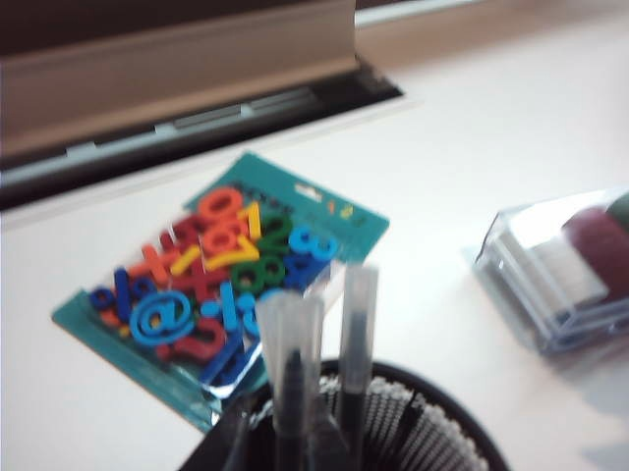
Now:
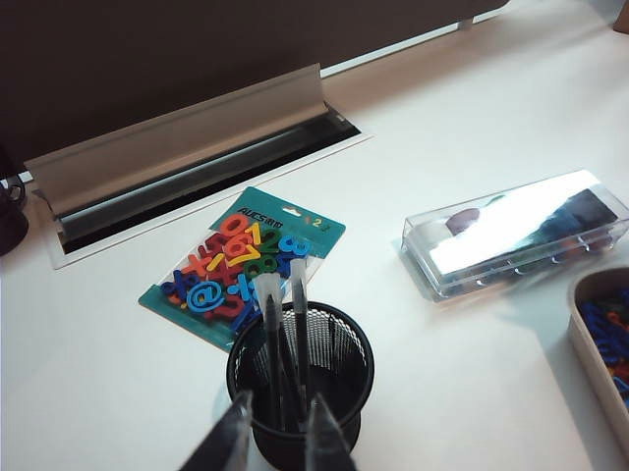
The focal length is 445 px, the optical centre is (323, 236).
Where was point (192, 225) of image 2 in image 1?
[155, 198]
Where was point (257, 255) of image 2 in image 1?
[255, 255]
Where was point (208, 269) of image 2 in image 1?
[173, 271]
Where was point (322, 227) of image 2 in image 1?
[355, 218]
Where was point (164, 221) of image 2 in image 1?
[114, 188]
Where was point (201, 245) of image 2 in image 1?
[166, 232]
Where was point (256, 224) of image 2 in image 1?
[254, 205]
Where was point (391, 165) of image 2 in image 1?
[450, 141]
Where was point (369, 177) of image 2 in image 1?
[419, 154]
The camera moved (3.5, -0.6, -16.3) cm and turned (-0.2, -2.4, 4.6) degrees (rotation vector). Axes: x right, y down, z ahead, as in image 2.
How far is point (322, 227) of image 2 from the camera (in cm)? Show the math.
Same point in image 1: (355, 218)
Lens distortion: small
Corrected for the turn = (355, 218) rotated by (0.2, 2.4, -4.6) degrees = (372, 213)
Parallax in x = 372 - 322 = 50 px
Pixels from centre = 372 - 323 = 49 px
Depth = (focal length * move right - pixels from centre * move ahead) / parallax = (445 * 3.5 - 49 * (-16.3)) / 50 = (1557.5 - (-798.7)) / 50 = 2356.2 / 50 = 47.1 cm
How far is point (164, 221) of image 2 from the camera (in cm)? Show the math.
Same point in image 1: (114, 188)
Lens distortion: small
Corrected for the turn = (114, 188) rotated by (0.2, 2.4, -4.6) degrees = (133, 203)
Parallax in x = 133 - 164 = -31 px
Pixels from centre = 133 - 323 = -190 px
Depth = (focal length * move right - pixels from centre * move ahead) / parallax = (445 * 3.5 - (-190) * (-16.3)) / (-31) = (1557.5 - 3097) / (-31) = -1539.5 / (-31) = 49.7 cm
